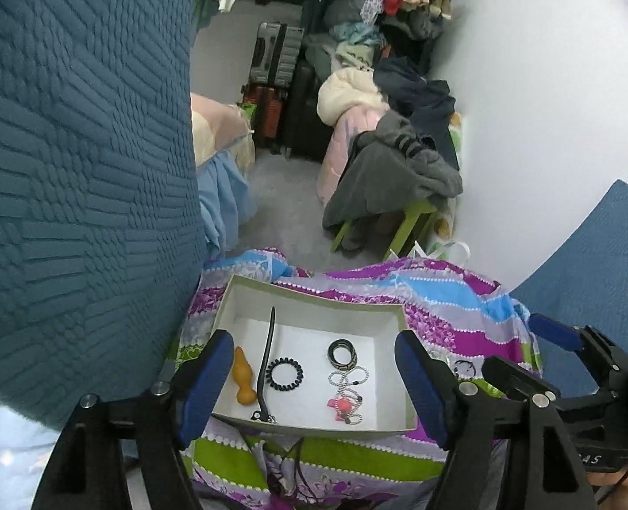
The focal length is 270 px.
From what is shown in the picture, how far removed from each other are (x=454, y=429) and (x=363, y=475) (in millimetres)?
331

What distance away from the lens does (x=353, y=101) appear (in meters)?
1.066

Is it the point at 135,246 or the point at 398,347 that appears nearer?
the point at 398,347

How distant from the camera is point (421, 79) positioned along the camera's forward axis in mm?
958

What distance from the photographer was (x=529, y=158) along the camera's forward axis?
612 millimetres

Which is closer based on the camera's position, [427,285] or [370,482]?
[370,482]

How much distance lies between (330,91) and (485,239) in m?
0.967

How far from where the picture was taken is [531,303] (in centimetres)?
51.4

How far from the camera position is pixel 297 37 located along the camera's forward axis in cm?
115.2

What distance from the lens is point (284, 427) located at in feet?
0.791

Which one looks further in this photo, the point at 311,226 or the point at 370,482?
the point at 311,226

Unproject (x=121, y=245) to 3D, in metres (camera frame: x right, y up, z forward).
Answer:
(-0.170, 0.009, 0.198)

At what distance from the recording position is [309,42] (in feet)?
4.265

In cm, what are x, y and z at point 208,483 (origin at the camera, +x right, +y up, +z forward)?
(-11.8, -25.5, 20.7)

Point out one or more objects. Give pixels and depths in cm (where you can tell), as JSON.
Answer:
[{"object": "black stick", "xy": [263, 369], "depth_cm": 35.0}, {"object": "small dark ring", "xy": [465, 366]}, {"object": "black coil hair tie", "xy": [284, 375]}, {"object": "black-and-gold bangle", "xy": [343, 353]}, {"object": "pink pendant", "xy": [344, 402], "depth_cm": 35.2}, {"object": "blue quilted cushion", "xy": [76, 162]}]

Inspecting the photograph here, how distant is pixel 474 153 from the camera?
898 millimetres

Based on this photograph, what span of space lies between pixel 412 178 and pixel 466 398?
0.795m

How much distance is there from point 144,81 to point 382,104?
105.9 cm
